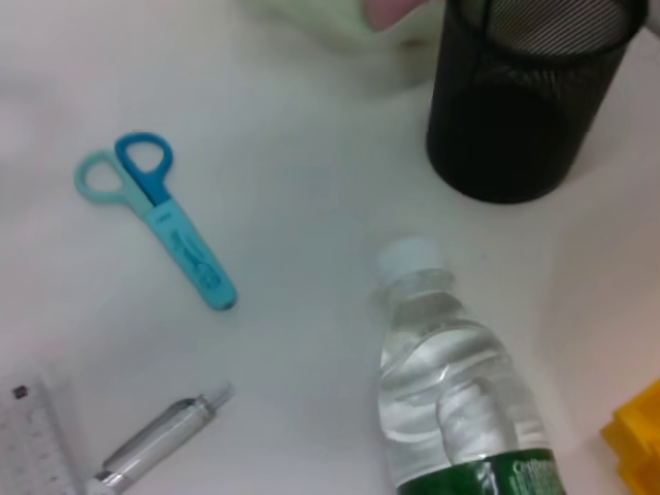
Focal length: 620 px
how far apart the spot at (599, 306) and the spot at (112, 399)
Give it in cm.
About 22.8 centimetres
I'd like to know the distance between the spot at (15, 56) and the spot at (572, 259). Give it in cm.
About 35.0 centimetres
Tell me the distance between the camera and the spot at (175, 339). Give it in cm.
About 29.4 centimetres
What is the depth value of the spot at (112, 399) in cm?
About 28.0 centimetres
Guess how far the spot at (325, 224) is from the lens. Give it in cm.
About 32.4 centimetres
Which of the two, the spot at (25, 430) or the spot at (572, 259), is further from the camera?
The spot at (572, 259)
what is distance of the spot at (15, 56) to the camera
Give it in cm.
About 39.3 centimetres
